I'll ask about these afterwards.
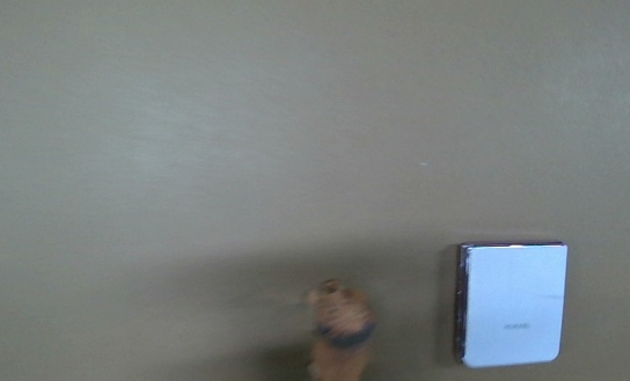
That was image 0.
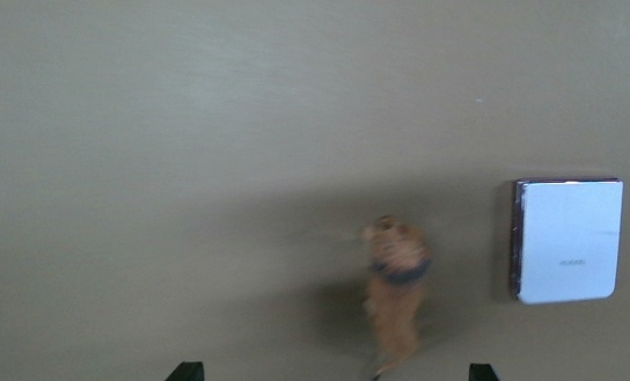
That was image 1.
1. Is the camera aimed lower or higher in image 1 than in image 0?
Lower
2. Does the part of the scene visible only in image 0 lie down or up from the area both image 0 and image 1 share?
Up
